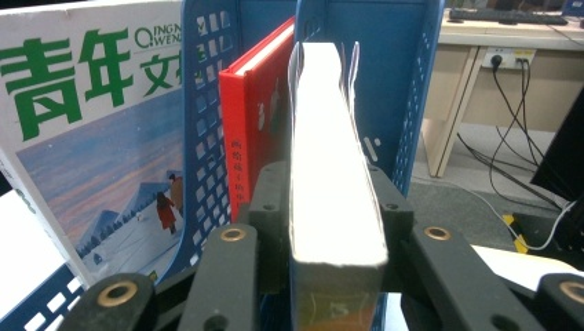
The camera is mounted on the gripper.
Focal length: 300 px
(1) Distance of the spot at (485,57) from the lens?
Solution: 121.5cm.
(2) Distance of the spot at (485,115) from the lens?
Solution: 135.6cm.
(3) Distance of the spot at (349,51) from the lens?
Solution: 26.8cm.
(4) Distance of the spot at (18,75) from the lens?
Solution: 17.5cm.
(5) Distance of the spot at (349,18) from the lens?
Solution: 25.4cm.
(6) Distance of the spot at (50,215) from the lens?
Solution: 20.6cm.
